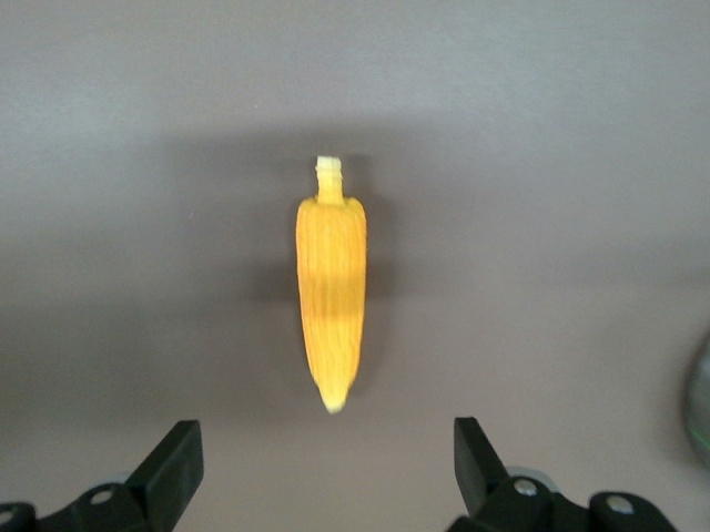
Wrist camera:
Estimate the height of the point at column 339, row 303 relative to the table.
0.039 metres

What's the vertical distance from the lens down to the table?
0.324 metres

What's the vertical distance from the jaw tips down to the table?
0.192 metres

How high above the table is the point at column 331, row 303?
0.040 metres

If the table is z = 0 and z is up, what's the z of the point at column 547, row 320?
0.000 metres

